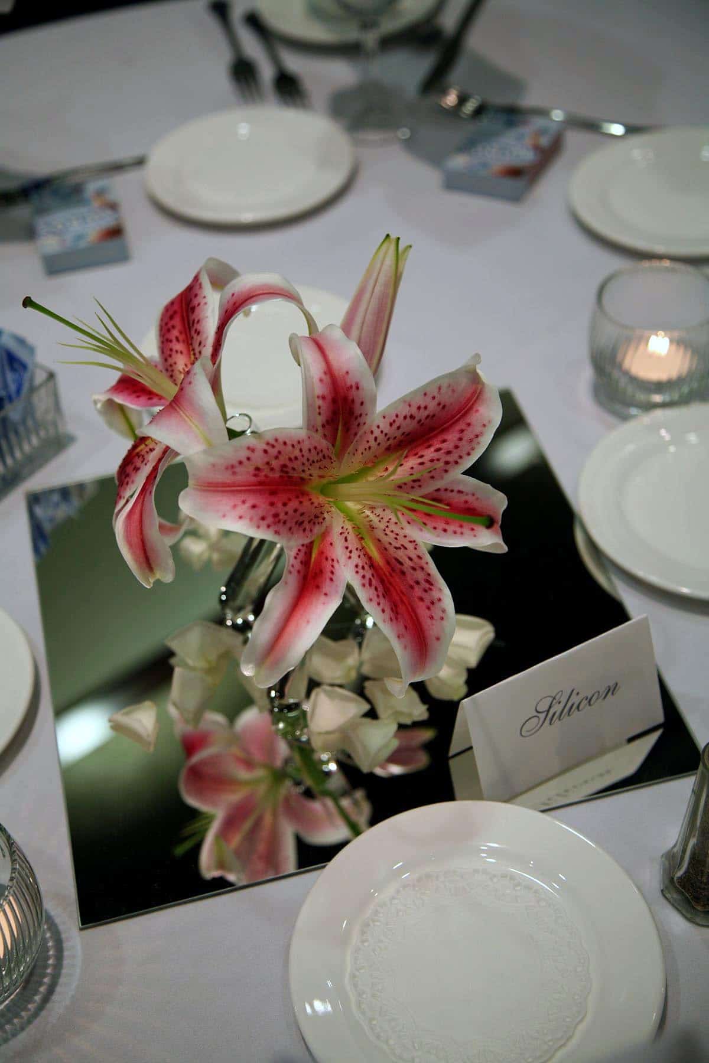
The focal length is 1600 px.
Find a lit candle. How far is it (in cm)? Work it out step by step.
Position in the image: (657, 358)
Endpoints: (618, 354), (696, 361)
Size in pixels = √((696 − 618)² + (361 − 354)²) = 78 px
Real size ≈ 4.5 cm
Distance from the camera = focal length × real size ÷ size in pixels = 1600 × 4.5 ÷ 78 = 92.3 cm
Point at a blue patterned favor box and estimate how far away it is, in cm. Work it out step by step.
Position in the image: (503, 155)
Endpoints: (444, 182), (561, 129)
Size in pixels = √((561 − 444)² + (182 − 129)²) = 128 px
Real size ≈ 9.0 cm
Distance from the camera = focal length × real size ÷ size in pixels = 1600 × 9.0 ÷ 128 = 112.5 cm
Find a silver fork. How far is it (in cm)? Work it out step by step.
Position in the image: (282, 74)
Endpoints: (250, 10), (300, 106)
Size in pixels = √((300 − 250)² + (106 − 10)²) = 108 px
Real size ≈ 8.2 cm
Distance from the camera = focal length × real size ÷ size in pixels = 1600 × 8.2 ÷ 108 = 121.5 cm
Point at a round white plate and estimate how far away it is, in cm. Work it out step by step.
Position in the image: (250, 166)
Endpoints: (146, 176), (354, 155)
Size in pixels = √((354 − 146)² + (176 − 155)²) = 209 px
Real size ≈ 14.8 cm
Distance from the camera = focal length × real size ÷ size in pixels = 1600 × 14.8 ÷ 209 = 113.3 cm
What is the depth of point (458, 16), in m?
1.292
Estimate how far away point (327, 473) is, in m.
0.705
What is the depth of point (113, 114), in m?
1.230
